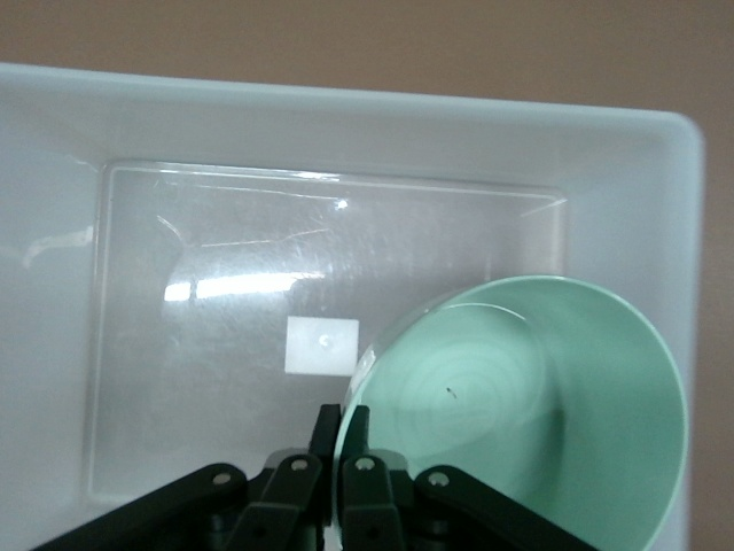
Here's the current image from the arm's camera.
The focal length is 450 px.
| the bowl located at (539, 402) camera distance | 0.195 metres. |
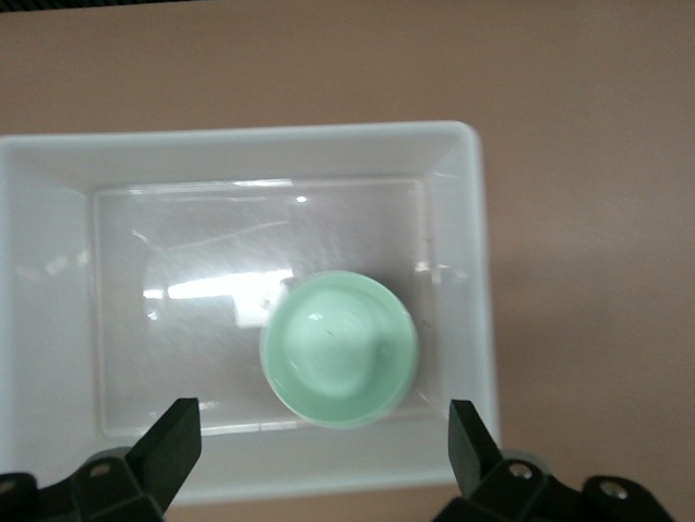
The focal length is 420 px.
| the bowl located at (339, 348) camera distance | 0.377 metres. |
